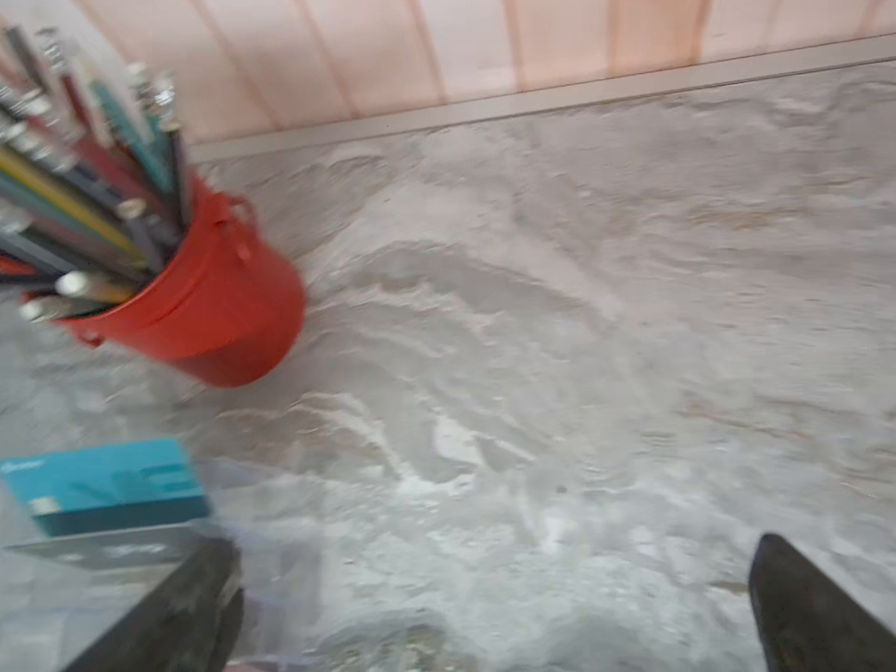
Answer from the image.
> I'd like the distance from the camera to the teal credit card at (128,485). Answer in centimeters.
22.3 centimeters
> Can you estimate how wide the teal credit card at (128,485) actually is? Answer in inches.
1.5 inches
